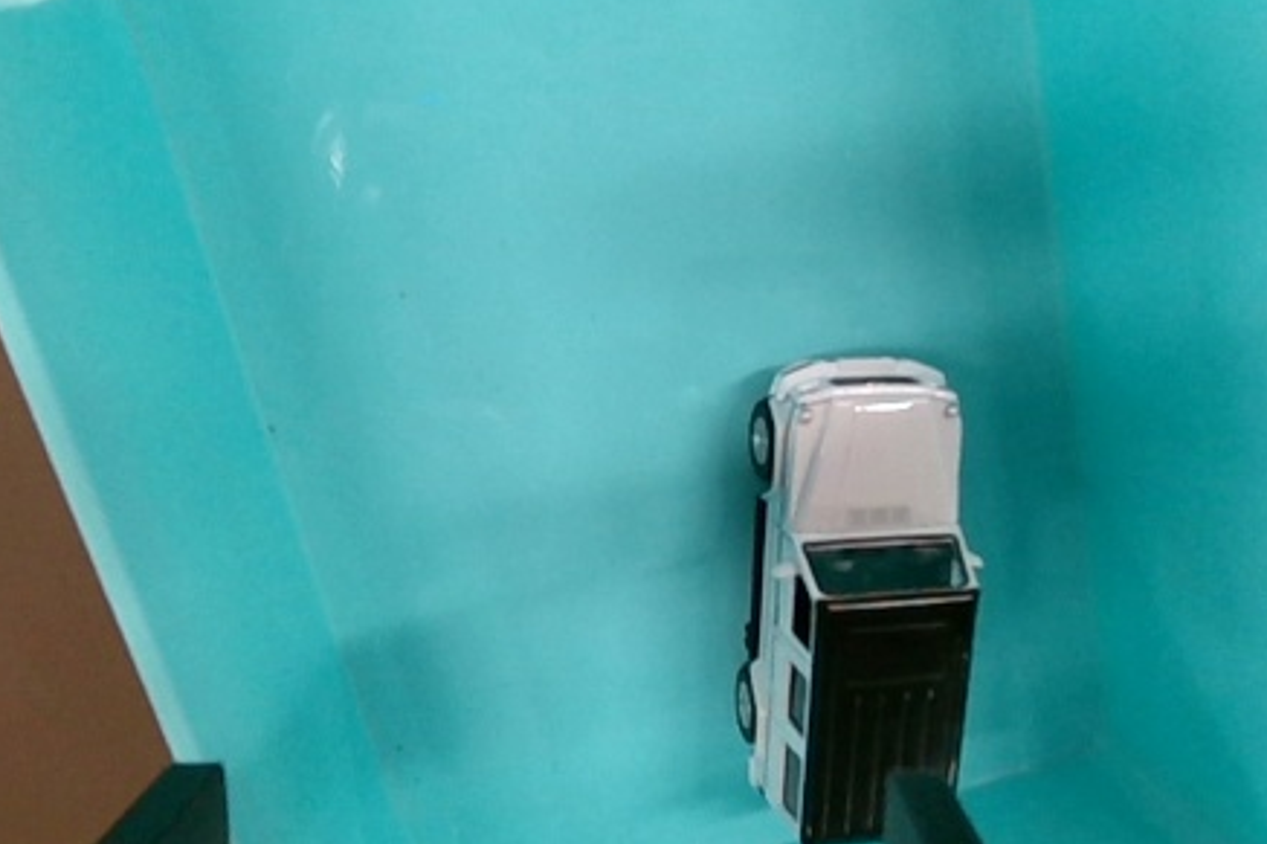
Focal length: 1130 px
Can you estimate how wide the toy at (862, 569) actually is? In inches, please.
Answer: 2.3 inches.
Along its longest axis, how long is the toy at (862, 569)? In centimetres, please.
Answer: 12.4 centimetres.
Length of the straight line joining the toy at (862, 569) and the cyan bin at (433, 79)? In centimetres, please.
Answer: 15.9 centimetres.
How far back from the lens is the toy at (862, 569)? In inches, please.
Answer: 10.9 inches.
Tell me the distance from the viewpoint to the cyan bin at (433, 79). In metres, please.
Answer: 0.271 metres.
